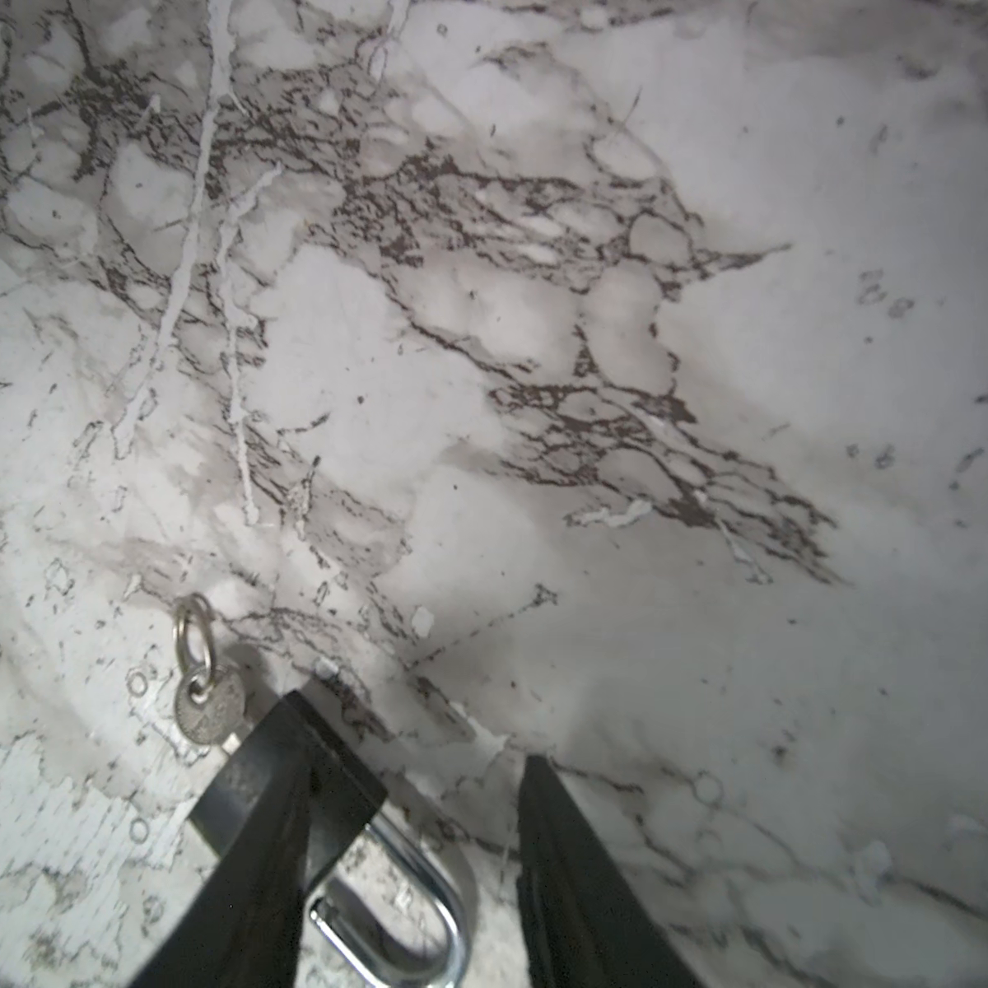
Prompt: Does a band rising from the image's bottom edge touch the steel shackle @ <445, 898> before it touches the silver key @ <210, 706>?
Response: yes

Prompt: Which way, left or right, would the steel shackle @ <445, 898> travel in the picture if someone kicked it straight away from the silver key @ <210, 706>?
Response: right

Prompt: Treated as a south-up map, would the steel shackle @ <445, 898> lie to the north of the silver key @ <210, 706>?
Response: yes

